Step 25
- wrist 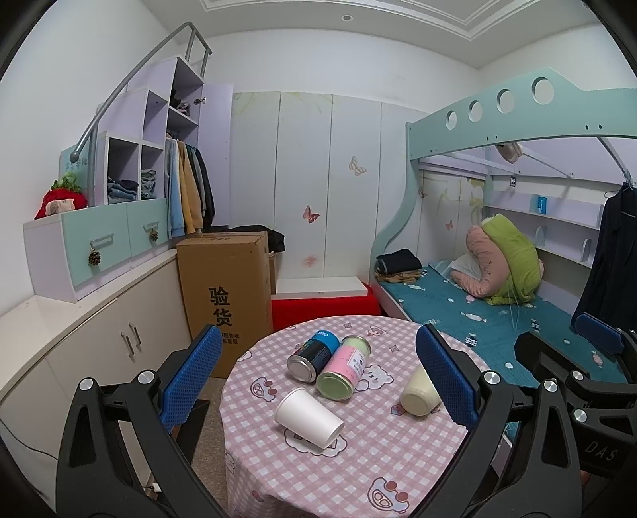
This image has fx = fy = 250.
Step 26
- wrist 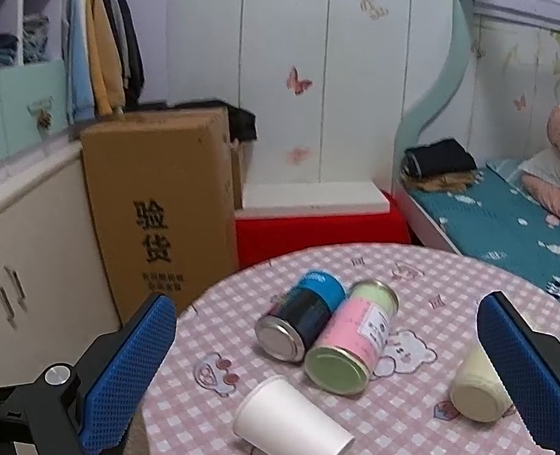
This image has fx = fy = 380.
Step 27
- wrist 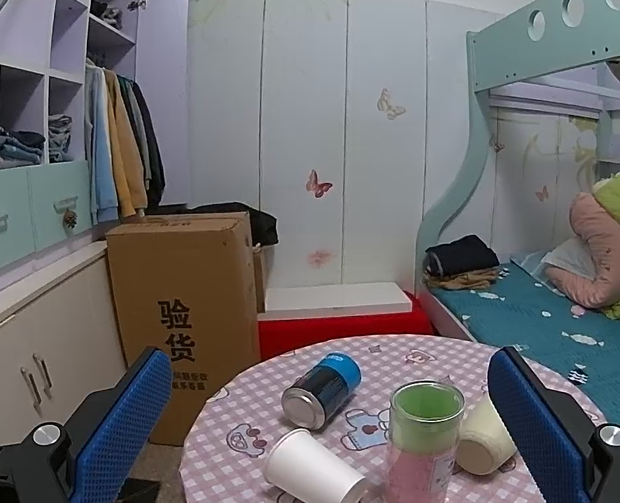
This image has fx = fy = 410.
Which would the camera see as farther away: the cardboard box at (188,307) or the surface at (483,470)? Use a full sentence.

From the camera's viewpoint, the farther of the cardboard box at (188,307) and the surface at (483,470) is the cardboard box at (188,307).

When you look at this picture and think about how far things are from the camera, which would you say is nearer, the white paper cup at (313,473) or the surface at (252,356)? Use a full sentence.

Between the white paper cup at (313,473) and the surface at (252,356), the one that comes first in depth is the white paper cup at (313,473).

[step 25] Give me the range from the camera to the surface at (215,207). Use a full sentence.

The surface at (215,207) sits 163.0 cm from the camera.

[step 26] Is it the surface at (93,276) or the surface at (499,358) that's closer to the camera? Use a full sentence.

Of the surface at (93,276) and the surface at (499,358), nearest the camera position is the surface at (499,358).

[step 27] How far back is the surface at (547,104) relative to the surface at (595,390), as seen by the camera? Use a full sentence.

The extra depth of the surface at (547,104) over the surface at (595,390) is 91.7 cm.

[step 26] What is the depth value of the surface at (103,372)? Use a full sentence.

Relative to the camera, the surface at (103,372) sits at a depth of 7.8 cm.

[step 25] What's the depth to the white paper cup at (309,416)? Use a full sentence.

The white paper cup at (309,416) appears at a camera distance of 28.8 cm.

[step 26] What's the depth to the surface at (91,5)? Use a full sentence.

The surface at (91,5) sits 104.8 cm from the camera.

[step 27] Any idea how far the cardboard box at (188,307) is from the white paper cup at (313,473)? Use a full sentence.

Going straight from the cardboard box at (188,307) to the white paper cup at (313,473) covers 95.5 cm.

